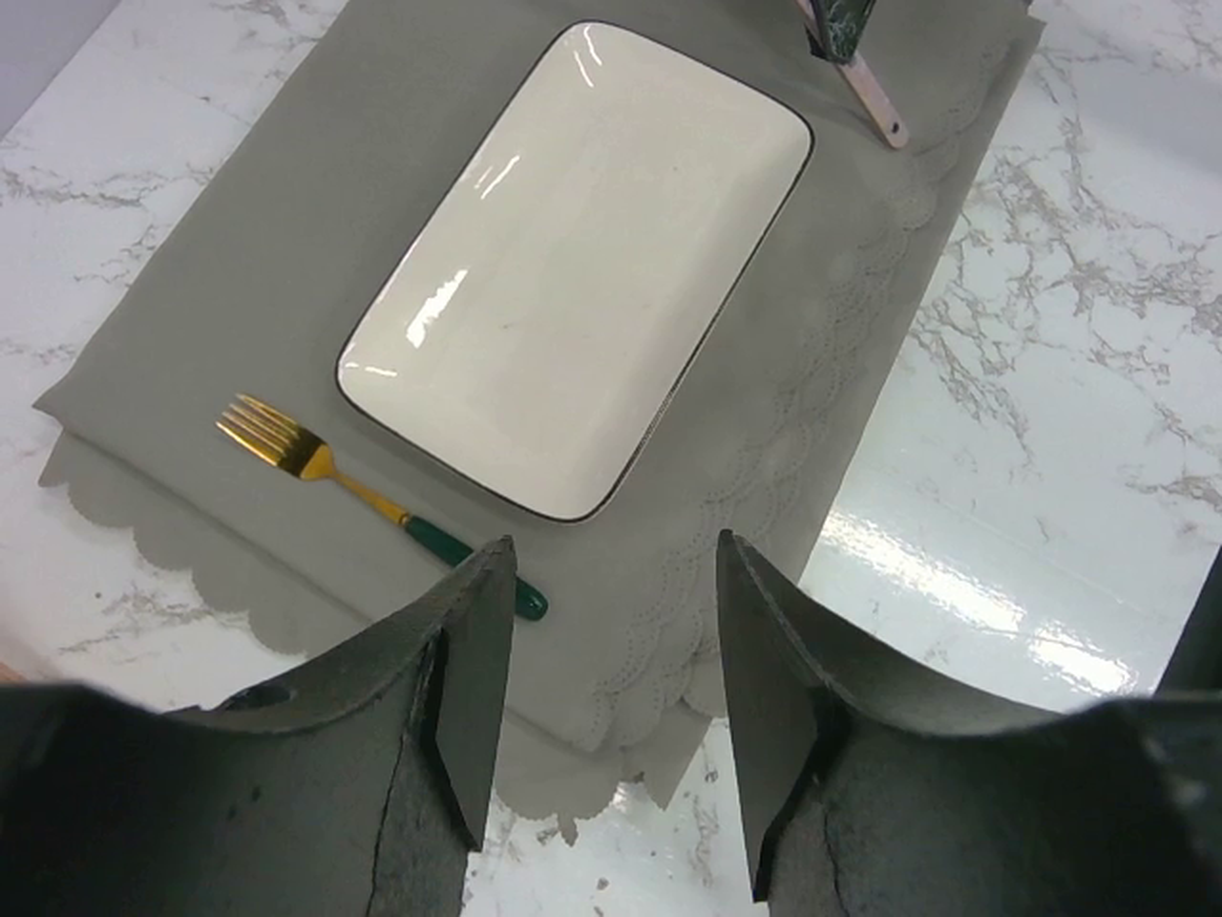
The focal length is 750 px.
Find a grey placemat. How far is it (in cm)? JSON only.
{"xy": [249, 300], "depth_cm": 40.6}
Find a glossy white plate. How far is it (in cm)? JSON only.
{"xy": [531, 333], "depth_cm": 38.7}
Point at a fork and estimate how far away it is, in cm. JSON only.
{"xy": [264, 430], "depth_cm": 38.8}
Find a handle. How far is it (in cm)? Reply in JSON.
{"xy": [434, 539], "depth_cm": 37.1}
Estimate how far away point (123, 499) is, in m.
0.388
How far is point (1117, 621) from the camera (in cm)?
36.4
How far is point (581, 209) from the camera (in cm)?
40.1
